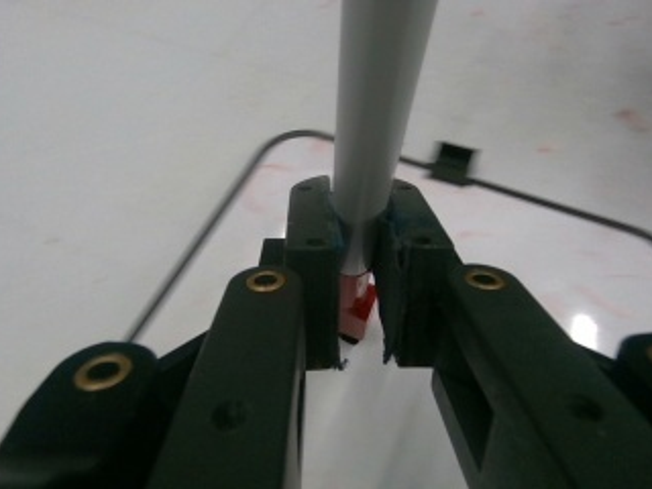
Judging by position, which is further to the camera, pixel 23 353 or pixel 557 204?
pixel 557 204

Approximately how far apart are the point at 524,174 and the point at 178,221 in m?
0.14

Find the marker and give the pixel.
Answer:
[375, 100]

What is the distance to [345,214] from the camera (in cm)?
9.1

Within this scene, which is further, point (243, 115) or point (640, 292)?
point (243, 115)

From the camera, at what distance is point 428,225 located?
87 mm

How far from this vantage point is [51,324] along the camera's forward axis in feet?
0.48

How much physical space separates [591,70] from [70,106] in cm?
25.0

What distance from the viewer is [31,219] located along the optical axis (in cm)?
17.0

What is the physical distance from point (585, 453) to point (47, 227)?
0.600 feet

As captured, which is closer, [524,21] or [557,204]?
[557,204]

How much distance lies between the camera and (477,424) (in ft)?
0.23

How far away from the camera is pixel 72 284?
0.15m

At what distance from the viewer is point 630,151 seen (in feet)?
0.60

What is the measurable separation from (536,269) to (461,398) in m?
0.09

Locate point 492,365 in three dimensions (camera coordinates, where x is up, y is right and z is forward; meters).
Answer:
(-0.016, 0.022, 0.058)

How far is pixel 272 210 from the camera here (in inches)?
6.54

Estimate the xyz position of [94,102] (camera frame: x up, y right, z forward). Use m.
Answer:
(0.066, -0.108, 0.206)
